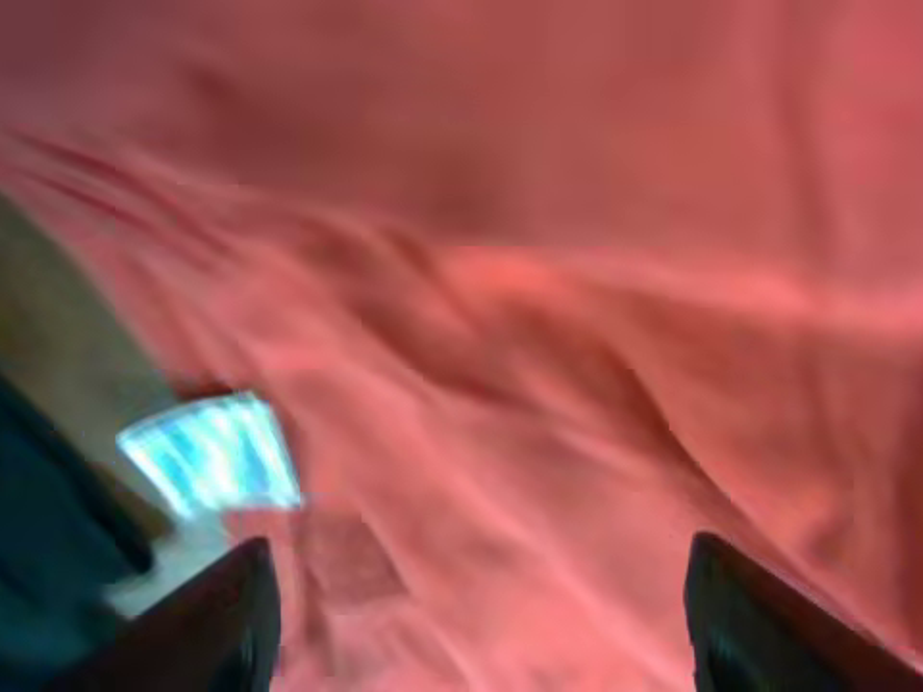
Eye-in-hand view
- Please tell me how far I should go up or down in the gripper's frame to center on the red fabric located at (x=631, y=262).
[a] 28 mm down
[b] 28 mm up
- b
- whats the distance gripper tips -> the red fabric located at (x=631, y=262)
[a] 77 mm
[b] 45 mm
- a
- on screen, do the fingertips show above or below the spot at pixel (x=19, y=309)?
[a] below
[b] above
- a
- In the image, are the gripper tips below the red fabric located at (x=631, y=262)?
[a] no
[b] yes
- b
